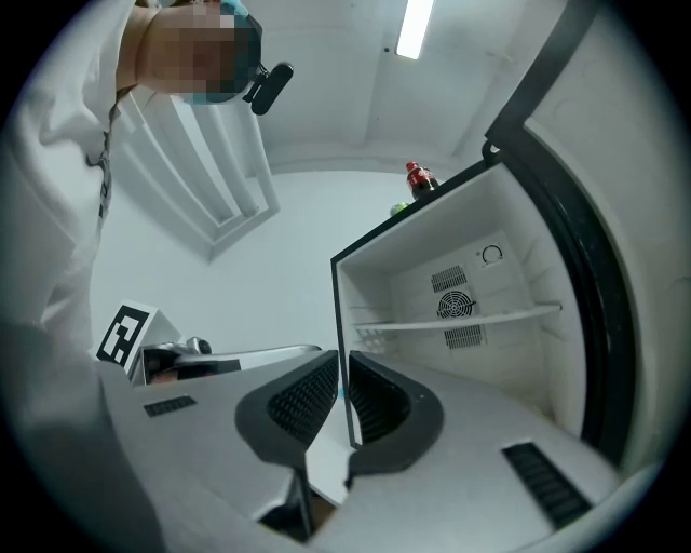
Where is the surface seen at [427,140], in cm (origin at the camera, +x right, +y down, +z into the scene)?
(116.5, -188.6, 185.2)

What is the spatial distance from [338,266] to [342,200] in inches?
43.39

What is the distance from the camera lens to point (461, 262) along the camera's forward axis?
0.348 metres

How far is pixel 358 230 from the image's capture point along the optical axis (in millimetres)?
1186

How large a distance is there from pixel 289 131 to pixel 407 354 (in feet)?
8.326

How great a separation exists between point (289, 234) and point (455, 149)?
2777mm

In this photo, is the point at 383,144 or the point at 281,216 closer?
the point at 281,216

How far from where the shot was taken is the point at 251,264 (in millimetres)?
1050

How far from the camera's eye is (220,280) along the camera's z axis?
0.985 metres

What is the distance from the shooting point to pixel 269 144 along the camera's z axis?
1.759 metres

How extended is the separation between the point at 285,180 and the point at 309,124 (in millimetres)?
960

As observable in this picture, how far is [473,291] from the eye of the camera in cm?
31.7

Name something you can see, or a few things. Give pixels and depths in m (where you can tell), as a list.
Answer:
- shelf (464,320)
- red bottle (418,179): 0.306 m

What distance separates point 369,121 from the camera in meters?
1.629

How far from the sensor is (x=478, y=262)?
31.5 cm

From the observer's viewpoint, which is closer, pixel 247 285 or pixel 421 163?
pixel 247 285

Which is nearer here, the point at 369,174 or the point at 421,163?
the point at 369,174

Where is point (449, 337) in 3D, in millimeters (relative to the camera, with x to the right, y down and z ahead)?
(251, 161, 343)
